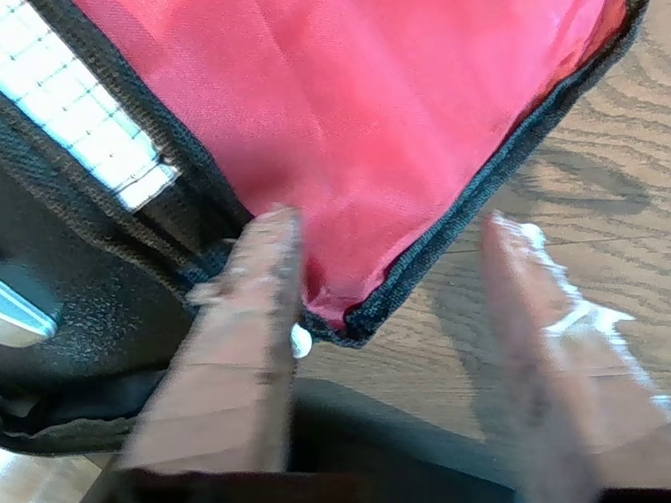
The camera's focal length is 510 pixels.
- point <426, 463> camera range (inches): 17
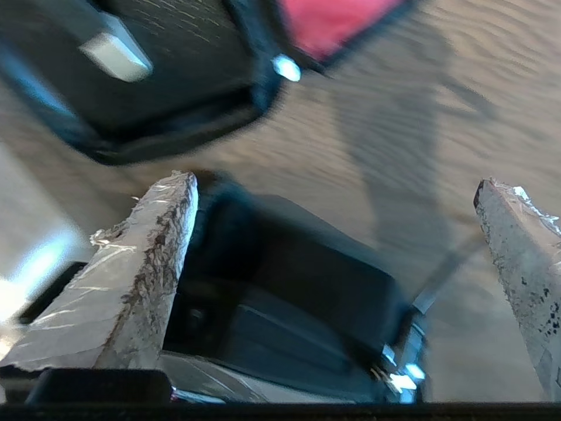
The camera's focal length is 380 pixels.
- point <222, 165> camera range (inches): 18
